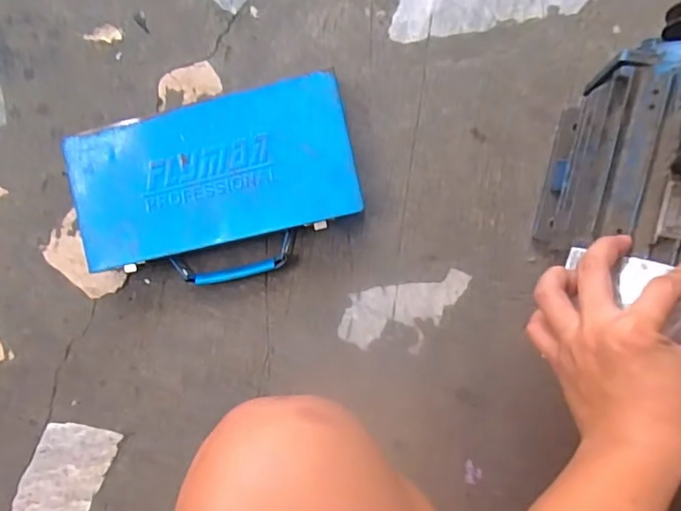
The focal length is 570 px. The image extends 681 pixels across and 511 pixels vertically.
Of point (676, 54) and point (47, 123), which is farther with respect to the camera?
point (47, 123)

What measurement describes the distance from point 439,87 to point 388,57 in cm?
6.3

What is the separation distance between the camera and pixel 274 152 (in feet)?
1.915

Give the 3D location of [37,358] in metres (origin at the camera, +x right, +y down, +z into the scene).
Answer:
(-0.358, 0.122, 0.649)

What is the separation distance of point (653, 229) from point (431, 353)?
25.9cm

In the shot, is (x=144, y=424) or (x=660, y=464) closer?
(x=660, y=464)

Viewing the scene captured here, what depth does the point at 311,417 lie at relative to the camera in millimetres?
310

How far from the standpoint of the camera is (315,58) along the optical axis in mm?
622

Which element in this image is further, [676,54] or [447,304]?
[447,304]

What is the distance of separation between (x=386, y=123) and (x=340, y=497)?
425 millimetres

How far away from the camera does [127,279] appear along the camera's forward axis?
63.3 centimetres

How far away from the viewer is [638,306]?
378 millimetres

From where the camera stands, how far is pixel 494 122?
23.80 inches

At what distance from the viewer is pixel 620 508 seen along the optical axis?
1.066ft

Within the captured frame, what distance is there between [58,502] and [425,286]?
493 millimetres

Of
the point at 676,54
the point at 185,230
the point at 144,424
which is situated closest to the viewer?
the point at 676,54

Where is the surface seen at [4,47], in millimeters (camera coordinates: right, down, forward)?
(-401, -248, 653)

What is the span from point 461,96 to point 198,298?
360mm

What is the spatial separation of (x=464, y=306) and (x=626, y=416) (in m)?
0.255

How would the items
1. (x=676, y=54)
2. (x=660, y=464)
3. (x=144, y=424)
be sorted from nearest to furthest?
(x=660, y=464) < (x=676, y=54) < (x=144, y=424)

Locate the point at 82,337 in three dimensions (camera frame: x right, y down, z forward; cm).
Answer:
(-30.3, 9.6, 64.7)

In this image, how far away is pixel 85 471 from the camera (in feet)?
2.090

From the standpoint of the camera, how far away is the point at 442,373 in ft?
2.014
